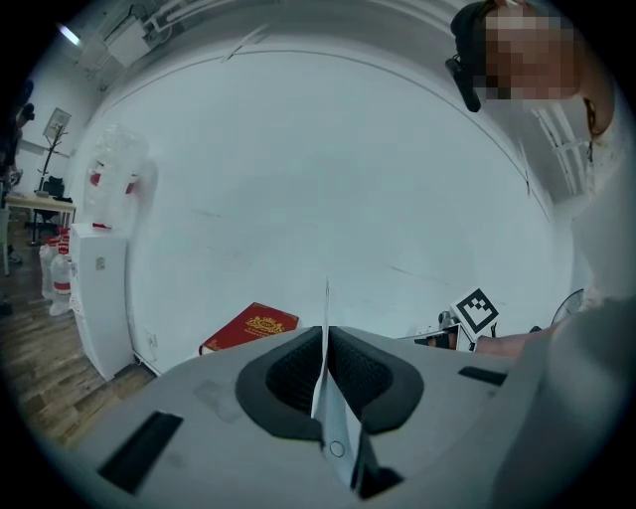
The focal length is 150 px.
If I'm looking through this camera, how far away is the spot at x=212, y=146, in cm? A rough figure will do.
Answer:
roughly 46 cm
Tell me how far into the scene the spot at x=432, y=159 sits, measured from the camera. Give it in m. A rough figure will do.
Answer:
roughly 0.50 m
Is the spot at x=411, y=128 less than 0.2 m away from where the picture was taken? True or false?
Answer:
false
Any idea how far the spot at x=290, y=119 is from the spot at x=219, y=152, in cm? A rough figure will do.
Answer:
roughly 32 cm
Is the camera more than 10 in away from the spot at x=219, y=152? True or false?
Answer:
true
